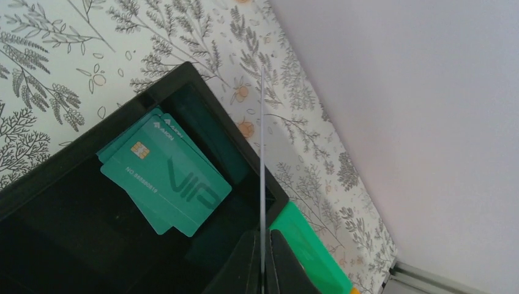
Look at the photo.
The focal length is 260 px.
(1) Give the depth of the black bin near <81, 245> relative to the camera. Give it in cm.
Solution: Close to 18.5 centimeters.
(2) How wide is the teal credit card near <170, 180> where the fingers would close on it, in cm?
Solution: My estimate is 5.5 centimeters.
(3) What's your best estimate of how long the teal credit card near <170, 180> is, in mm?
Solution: 85 millimeters.
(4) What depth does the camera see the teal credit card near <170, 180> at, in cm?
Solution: 20.1 centimeters.
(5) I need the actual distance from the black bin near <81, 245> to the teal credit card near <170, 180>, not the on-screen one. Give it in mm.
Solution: Roughly 74 millimeters in a straight line.
